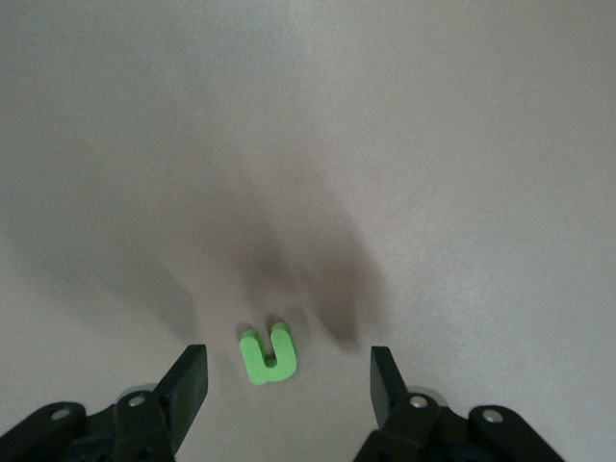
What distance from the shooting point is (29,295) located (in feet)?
0.56

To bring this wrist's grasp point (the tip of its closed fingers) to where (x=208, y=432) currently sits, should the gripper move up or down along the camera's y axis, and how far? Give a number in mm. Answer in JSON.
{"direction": "down", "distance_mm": 34}

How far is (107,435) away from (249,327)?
75 millimetres

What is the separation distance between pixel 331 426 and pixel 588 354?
0.409 feet

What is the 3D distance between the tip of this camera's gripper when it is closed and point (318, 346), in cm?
1.9

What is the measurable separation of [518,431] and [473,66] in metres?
0.13

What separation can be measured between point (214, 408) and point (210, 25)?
171 mm

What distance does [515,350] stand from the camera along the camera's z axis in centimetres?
17.1

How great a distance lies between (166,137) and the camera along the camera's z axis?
0.16 m

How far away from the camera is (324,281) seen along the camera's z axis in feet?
0.55

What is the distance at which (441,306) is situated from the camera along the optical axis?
0.552 ft

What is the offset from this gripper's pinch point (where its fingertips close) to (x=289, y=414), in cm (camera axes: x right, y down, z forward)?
(0.0, 2.4, 1.4)

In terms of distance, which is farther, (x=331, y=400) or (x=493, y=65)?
(x=331, y=400)

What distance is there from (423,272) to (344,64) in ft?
0.31

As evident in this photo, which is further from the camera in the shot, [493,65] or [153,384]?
[153,384]

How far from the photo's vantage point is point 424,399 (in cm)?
11.2

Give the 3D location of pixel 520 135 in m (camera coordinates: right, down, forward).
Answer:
(0.088, -0.042, 0.155)

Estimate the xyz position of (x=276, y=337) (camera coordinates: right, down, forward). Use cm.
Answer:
(-1.5, 4.5, 16.5)

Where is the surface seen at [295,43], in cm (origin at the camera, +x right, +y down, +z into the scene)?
(-0.7, -7.8, 15.1)

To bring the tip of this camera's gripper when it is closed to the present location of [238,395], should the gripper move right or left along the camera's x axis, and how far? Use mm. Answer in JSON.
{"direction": "left", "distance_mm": 24}

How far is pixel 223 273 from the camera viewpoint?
6.57 inches

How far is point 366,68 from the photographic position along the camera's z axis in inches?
5.98

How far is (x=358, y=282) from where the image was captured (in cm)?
16.7

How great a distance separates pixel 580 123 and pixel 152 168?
18.2 cm
